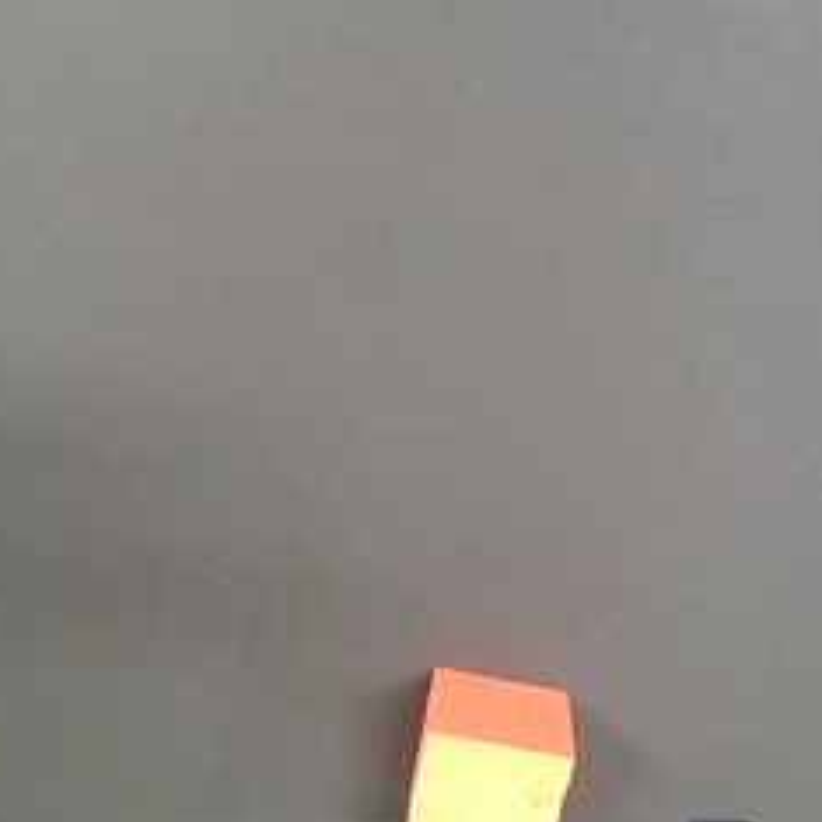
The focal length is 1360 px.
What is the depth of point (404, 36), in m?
0.541
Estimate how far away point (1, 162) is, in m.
0.569
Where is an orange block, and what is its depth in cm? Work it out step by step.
Position in the image: (494, 771)
Opposite edges: (417, 765), (565, 794)
Span in pixels = √((565 − 417)² + (794 − 765)²) = 151 px
Physical span ≈ 6.0 cm
Depth = focal length × physical span ÷ span in pixels = 1360 × 6.0 ÷ 151 = 54.0 cm
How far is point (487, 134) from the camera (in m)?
0.546
